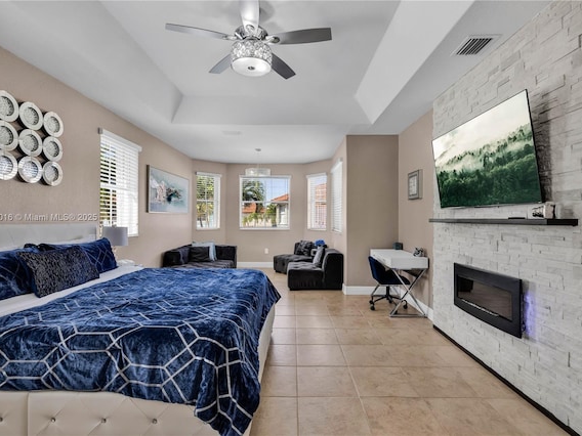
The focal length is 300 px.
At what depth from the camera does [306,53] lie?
133 inches

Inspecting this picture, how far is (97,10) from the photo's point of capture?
265cm

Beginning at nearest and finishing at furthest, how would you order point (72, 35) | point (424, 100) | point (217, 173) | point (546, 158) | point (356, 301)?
1. point (546, 158)
2. point (72, 35)
3. point (424, 100)
4. point (356, 301)
5. point (217, 173)

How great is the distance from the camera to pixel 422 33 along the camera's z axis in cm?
253

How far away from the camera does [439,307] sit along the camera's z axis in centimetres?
355

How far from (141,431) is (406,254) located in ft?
12.5

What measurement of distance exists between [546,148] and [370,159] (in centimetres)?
316

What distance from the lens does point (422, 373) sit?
2.59 m

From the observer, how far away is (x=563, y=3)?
6.26 feet

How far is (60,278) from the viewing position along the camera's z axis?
2.36m

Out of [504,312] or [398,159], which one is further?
[398,159]

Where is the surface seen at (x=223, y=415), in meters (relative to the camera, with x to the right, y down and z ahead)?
(-0.32, 0.95, 1.46)

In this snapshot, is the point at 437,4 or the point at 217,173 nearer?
the point at 437,4

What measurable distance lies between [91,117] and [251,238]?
4.89 metres

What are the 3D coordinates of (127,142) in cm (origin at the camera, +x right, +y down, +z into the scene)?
(-235, -108, 437)

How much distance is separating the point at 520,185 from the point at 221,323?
89.5 inches

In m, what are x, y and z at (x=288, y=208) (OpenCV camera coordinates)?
(-0.06, -0.26, 8.01)

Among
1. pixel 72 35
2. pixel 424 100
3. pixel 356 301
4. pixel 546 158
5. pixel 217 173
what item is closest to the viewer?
pixel 546 158

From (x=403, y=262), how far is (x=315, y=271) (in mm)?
1918

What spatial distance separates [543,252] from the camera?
2081 millimetres

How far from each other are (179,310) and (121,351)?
0.41 m

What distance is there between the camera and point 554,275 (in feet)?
6.51
